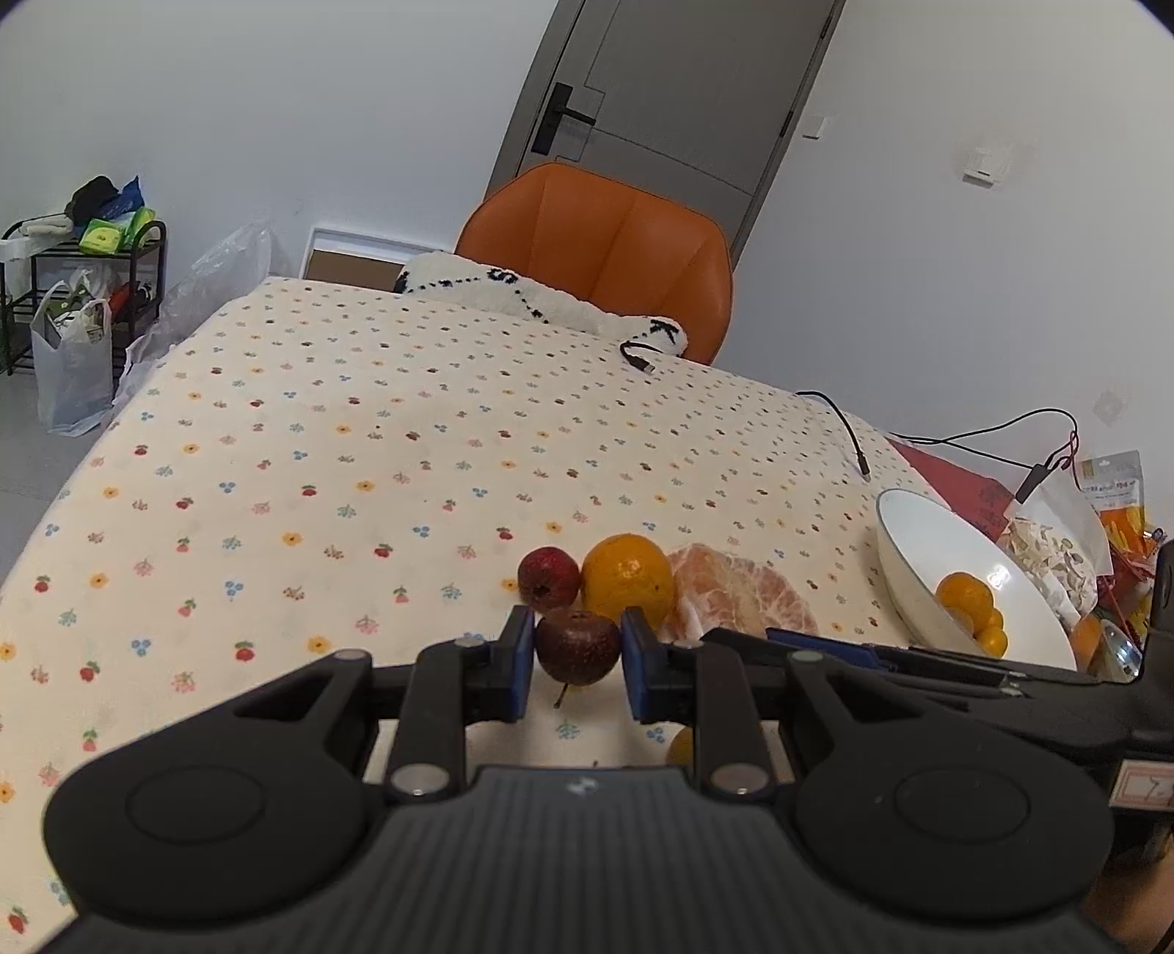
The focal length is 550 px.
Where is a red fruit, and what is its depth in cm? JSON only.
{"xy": [548, 574], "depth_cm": 20.3}
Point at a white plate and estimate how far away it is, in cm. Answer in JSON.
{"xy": [923, 538], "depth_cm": 37.1}
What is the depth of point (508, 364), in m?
0.400
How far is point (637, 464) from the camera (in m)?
0.340
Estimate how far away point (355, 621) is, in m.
0.175
